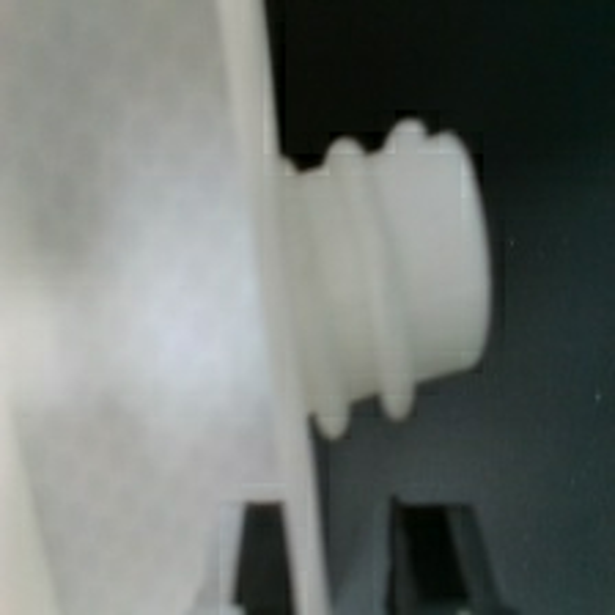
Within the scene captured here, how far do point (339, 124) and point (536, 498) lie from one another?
0.08m

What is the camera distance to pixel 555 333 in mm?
107

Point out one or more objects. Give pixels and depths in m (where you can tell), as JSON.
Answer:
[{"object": "round ribbed knob", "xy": [399, 262], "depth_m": 0.081}, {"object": "white cabinet wall", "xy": [124, 303]}]

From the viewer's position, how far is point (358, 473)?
0.11m

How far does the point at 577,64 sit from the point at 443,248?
0.146ft

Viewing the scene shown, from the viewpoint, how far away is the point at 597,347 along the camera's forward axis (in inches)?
4.29

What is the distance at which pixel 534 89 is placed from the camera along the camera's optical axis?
9.7cm

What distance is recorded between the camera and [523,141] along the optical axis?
0.10 metres

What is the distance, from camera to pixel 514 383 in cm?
10.9

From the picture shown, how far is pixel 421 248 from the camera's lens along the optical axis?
0.08 meters

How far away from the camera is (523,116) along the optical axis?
0.320 ft

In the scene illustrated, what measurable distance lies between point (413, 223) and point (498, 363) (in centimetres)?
4.1

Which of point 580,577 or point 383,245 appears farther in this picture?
point 580,577

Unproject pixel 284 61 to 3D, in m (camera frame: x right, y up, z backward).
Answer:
(-0.006, 0.029, -0.091)

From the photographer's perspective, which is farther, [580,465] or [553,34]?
[580,465]

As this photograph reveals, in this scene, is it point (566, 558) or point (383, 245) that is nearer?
point (383, 245)

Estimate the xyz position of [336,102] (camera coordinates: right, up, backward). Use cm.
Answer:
(0.5, 2.4, -9.3)

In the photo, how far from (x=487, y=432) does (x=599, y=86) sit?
0.05 m
